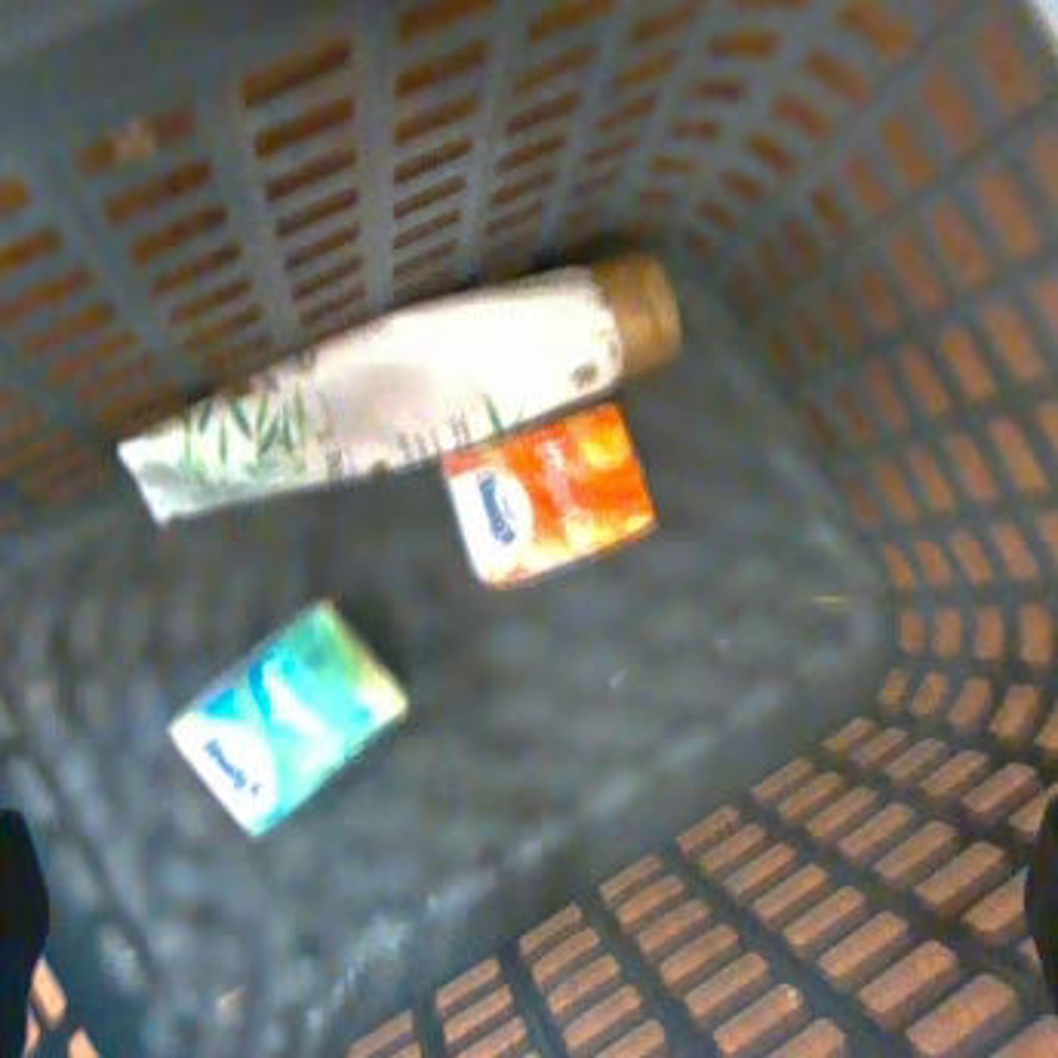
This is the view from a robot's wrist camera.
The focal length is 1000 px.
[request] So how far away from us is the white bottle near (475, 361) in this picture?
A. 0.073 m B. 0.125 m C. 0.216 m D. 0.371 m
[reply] D
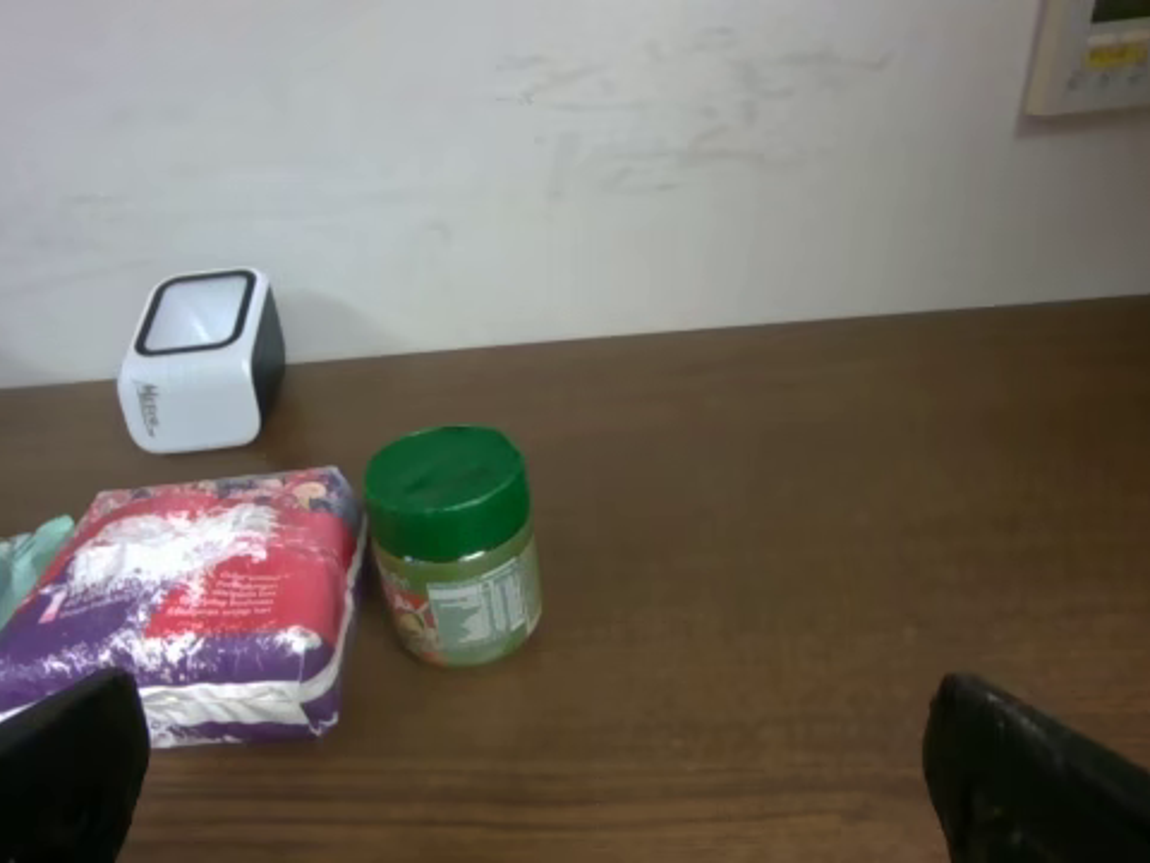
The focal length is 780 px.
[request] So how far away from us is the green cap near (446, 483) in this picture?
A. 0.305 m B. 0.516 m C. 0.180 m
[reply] A
